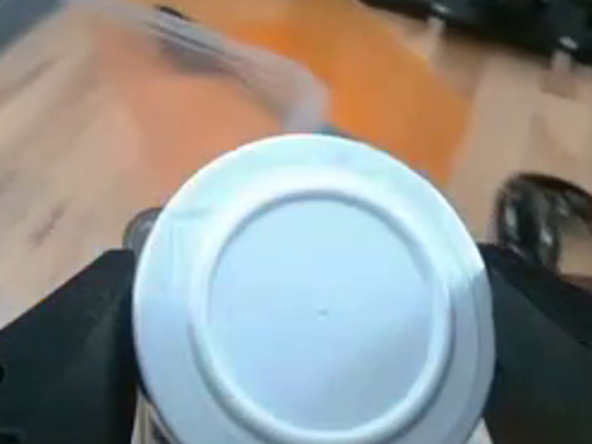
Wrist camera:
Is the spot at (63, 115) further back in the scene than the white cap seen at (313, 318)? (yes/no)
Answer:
yes
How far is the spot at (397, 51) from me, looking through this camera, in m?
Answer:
0.537 m or so.
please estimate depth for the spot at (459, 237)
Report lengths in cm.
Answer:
About 9.9 cm from the camera.
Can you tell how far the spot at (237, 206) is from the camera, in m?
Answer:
Somewhere near 0.093 m.
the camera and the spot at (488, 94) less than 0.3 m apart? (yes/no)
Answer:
no
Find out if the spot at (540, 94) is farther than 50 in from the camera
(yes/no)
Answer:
no
